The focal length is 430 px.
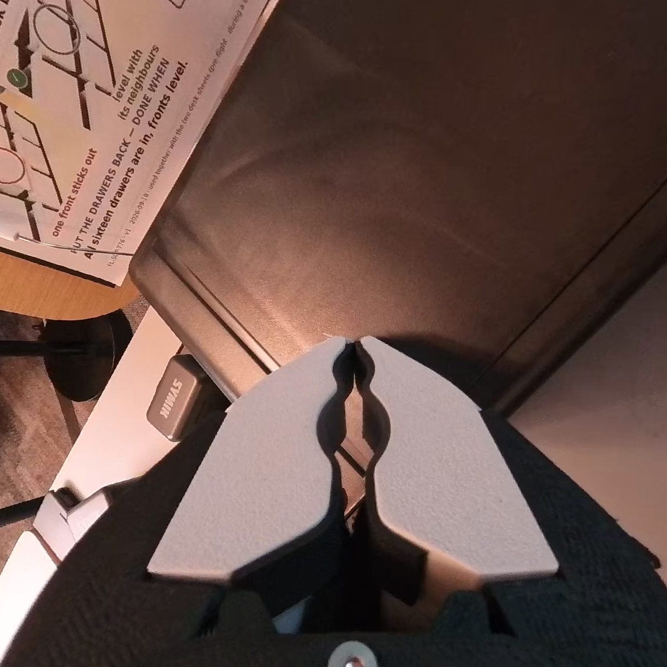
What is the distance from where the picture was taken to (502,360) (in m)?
0.125

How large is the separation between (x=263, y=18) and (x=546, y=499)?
0.846ft

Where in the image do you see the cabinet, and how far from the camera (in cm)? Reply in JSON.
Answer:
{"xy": [481, 115], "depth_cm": 13.3}

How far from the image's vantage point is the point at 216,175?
17.9 cm

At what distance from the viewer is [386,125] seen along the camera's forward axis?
14.7cm

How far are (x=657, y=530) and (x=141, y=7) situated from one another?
16.51 inches

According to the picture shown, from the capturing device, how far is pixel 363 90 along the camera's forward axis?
151 millimetres

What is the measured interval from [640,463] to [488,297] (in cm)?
24.7

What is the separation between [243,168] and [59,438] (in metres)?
1.855

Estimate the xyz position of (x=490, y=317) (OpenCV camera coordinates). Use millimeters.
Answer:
(48, -4, 127)

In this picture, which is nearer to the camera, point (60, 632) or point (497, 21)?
point (60, 632)

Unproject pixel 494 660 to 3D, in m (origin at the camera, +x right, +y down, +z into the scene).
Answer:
(0.019, 0.038, 0.045)

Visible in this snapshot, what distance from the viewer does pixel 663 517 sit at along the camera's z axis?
268mm

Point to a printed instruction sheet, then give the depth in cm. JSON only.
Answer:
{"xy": [30, 48], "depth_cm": 19.8}

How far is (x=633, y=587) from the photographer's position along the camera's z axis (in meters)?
0.055

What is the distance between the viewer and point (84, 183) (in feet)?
0.777

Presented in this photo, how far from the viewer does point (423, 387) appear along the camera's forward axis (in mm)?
101
